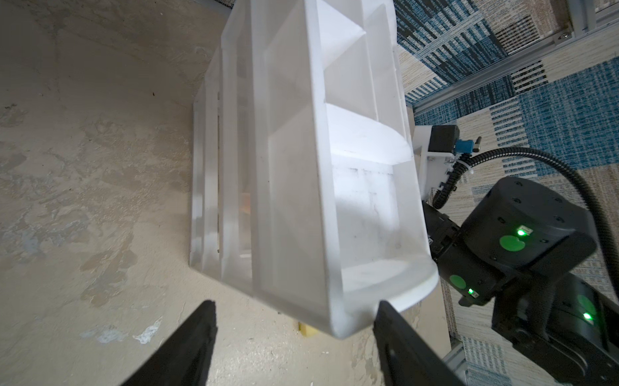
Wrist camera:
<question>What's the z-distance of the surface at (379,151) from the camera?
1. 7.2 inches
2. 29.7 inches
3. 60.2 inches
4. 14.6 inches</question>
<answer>1. 7.2 inches</answer>
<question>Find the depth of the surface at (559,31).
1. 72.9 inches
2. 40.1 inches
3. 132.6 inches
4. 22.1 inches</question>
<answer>4. 22.1 inches</answer>
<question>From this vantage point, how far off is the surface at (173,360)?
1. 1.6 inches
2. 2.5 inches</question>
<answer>2. 2.5 inches</answer>
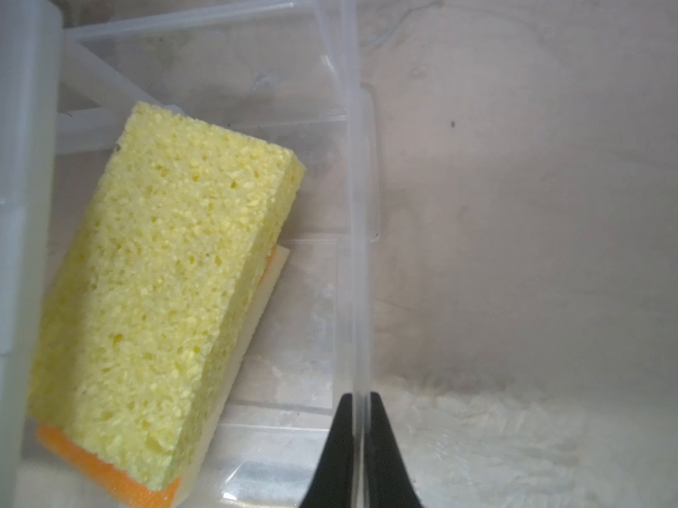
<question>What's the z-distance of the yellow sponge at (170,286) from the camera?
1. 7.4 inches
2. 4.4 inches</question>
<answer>2. 4.4 inches</answer>
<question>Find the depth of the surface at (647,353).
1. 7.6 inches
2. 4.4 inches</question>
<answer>2. 4.4 inches</answer>
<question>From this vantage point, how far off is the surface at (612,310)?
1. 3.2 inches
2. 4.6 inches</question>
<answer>2. 4.6 inches</answer>
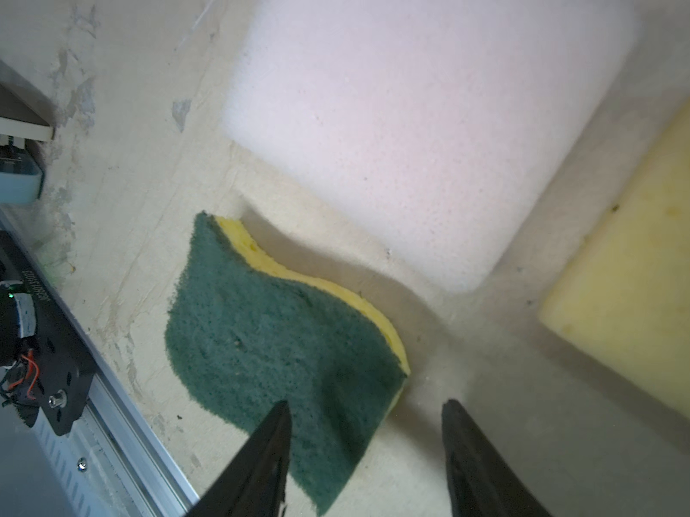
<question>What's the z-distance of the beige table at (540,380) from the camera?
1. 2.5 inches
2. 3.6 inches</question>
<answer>2. 3.6 inches</answer>
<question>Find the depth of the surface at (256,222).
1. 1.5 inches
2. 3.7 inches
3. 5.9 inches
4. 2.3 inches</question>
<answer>3. 5.9 inches</answer>
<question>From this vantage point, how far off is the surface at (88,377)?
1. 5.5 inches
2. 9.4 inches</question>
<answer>2. 9.4 inches</answer>
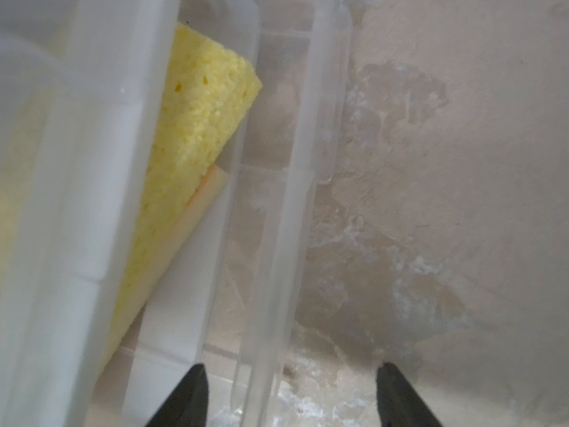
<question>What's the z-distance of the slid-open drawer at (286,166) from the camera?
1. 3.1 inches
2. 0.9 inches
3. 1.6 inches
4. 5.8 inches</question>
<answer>4. 5.8 inches</answer>
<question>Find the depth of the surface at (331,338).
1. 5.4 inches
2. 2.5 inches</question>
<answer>1. 5.4 inches</answer>
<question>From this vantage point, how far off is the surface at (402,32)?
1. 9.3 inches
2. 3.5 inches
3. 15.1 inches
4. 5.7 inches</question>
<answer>4. 5.7 inches</answer>
